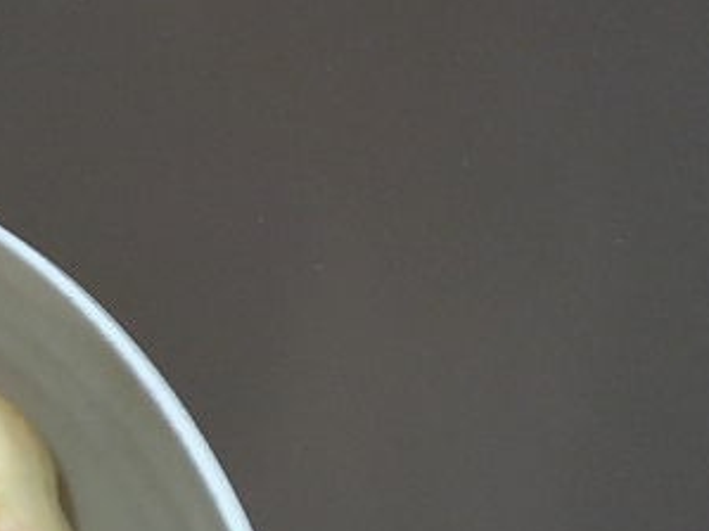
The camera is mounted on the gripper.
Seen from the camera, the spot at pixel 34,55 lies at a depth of three hundred seventy-five millimetres.
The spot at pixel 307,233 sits three hundred forty-six millimetres from the camera.
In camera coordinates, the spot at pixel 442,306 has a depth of three hundred thirty-four millimetres.
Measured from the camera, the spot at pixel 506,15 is three hundred twenty-six millimetres away.
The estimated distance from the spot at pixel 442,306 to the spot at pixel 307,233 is forty-eight millimetres.
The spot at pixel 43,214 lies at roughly three hundred seventy-five millimetres from the camera.
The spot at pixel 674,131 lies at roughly three hundred fourteen millimetres from the camera.
